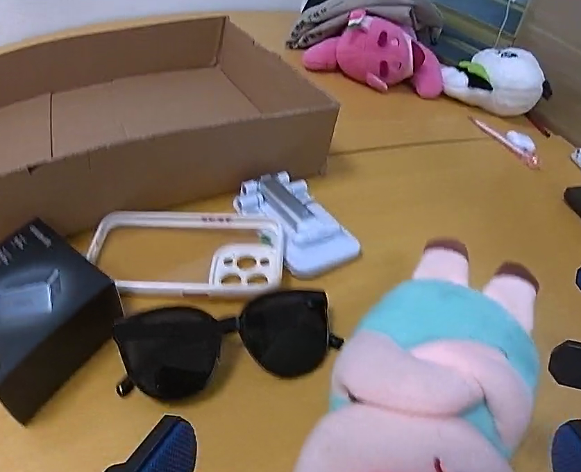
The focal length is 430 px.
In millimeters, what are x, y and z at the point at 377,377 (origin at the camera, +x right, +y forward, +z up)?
(31, 147, -52)

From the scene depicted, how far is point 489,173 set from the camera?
1.618ft

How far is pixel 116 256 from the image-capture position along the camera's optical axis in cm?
30.6

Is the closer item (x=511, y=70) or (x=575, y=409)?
(x=575, y=409)

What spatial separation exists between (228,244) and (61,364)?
6.15 inches

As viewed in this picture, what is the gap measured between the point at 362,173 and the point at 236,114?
173 mm

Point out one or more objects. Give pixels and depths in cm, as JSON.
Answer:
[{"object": "white plush", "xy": [502, 80], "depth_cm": 61.9}, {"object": "open cardboard box", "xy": [92, 160], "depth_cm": 27.4}, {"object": "pink pig plush", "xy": [425, 424], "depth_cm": 12.8}, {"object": "white stand", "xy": [300, 223], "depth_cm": 32.9}, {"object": "white phone case", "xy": [189, 254], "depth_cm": 31.7}, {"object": "black box", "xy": [23, 313], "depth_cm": 20.5}]

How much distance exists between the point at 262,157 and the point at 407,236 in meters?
0.145

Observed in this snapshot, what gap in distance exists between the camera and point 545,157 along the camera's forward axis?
582 millimetres

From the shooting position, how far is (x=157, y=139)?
293 millimetres

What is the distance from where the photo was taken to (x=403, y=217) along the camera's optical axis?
1.272 feet

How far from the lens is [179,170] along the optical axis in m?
0.324

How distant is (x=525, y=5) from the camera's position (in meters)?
0.690

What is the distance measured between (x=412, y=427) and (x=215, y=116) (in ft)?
1.423

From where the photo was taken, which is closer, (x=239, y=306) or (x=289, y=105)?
(x=239, y=306)

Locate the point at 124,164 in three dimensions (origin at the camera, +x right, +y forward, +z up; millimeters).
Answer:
(-122, 293, 54)

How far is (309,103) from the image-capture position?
1.336ft

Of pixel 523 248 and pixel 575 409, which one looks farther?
pixel 523 248
